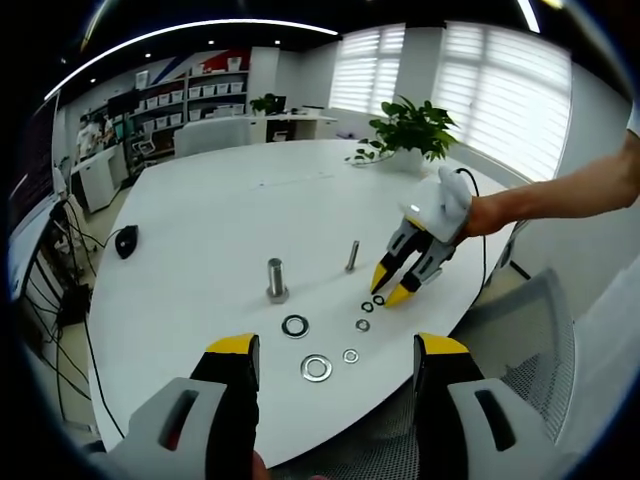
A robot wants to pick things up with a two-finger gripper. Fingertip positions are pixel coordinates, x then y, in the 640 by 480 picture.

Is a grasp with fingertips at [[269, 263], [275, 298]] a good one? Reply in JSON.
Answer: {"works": true}

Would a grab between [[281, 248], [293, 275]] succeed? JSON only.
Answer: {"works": false, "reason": "slips"}

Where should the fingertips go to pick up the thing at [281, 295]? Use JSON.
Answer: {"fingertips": [[253, 279], [298, 280]]}

